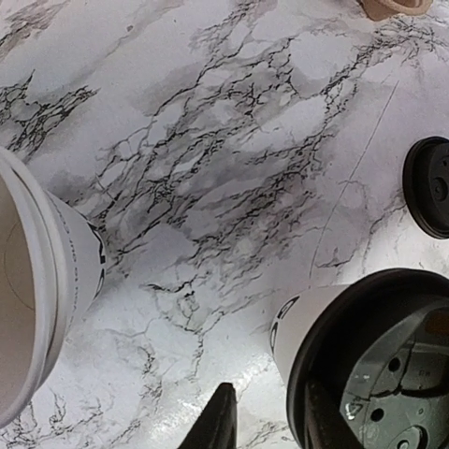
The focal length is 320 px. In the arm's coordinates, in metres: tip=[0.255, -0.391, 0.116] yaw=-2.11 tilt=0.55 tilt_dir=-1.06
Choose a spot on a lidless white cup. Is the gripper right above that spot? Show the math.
Lidless white cup: at (59, 290)
Where the gripper would land: (222, 322)
Gap right in the image ≈ -0.062 m
Gap up in the image ≈ 0.037 m
Image right, in the arm's axes = (cos(yaw), sin(yaw)) = (cos(-2.11), sin(-2.11)) = (-0.513, -0.858)
Image up, in the arm's axes = (-sin(yaw), cos(yaw)) = (0.858, -0.513)
Move = gap right × image right + gap up × image up = -0.062 × (-0.513, -0.858) + 0.037 × (0.858, -0.513) = (0.064, 0.034) m
New position = tip + move = (0.255, -0.391) + (0.064, 0.034) = (0.319, -0.357) m
Length of the move = √(0.064² + 0.034²) = 0.072 m
Lined up (within 0.02 m)? 0.072 ≥ 0.02, so no
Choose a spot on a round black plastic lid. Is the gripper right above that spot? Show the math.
Round black plastic lid: at (443, 184)
Where the gripper would land: (222, 322)
Gap right in the image ≈ 0.175 m
Gap up in the image ≈ 0.094 m
Image right, in the arm's axes = (cos(yaw), sin(yaw)) = (cos(-2.11), sin(-2.11)) = (-0.513, -0.858)
Image up, in the arm's axes = (-sin(yaw), cos(yaw)) = (0.858, -0.513)
Move = gap right × image right + gap up × image up = 0.175 × (-0.513, -0.858) + 0.094 × (0.858, -0.513) = (-0.009, -0.198) m
New position = tip + move = (0.255, -0.391) + (-0.009, -0.198) = (0.246, -0.589) m
Length of the move = √((-0.009)² + (-0.198)²) = 0.198 m
Lined up (within 0.02 m)? 0.198 ≥ 0.02, so no
